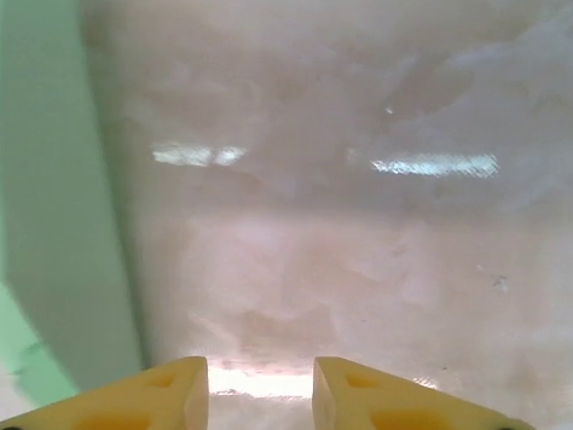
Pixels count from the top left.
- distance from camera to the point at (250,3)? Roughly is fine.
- 14cm
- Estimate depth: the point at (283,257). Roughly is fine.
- 15cm
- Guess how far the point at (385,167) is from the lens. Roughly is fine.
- 15cm
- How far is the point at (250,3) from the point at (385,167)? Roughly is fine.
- 6cm
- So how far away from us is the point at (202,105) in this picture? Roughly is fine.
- 15cm
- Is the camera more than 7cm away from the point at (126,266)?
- yes
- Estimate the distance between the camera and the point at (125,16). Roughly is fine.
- 14cm
